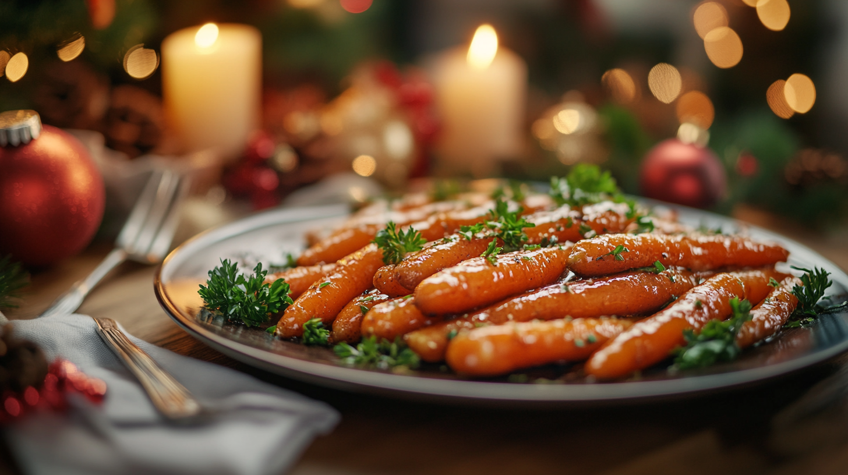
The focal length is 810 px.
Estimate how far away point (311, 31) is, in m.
0.564
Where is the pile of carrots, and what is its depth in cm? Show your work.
Pixel: (535, 287)
Opposite edges: (268, 278), (798, 282)
Span in the image = sqrt((798 - 268)^2 + (282 - 278)^2) = 530 px
Physical span ≈ 20.3 cm
Distance = focal length * physical span / span in the image = 810 * 20.3 / 530 = 31.0 cm
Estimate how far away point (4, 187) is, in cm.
35.9
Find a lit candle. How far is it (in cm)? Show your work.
Pixel: (480, 104)
Opposite edges: (473, 174), (487, 24)
Span in the image = sqrt((487 - 473)^2 + (174 - 24)^2) = 151 px
Physical span ≈ 11.0 cm
Distance = focal length * physical span / span in the image = 810 * 11.0 / 151 = 59.0 cm
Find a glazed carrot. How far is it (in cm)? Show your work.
Pixel: (564, 305)
Opposite edges: (403, 339), (706, 275)
Span in the image = sqrt((706 - 403)^2 + (339 - 275)^2) = 310 px
Physical span ≈ 11.6 cm
Distance = focal length * physical span / span in the image = 810 * 11.6 / 310 = 30.3 cm
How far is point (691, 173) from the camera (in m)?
0.471
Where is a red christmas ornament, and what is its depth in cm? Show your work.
Pixel: (682, 174)
Opposite edges: (642, 165), (726, 184)
Span in the image = sqrt((726 - 642)^2 + (184 - 165)^2) = 86 px
Physical span ≈ 5.1 cm
Distance = focal length * physical span / span in the image = 810 * 5.1 / 86 = 48.0 cm
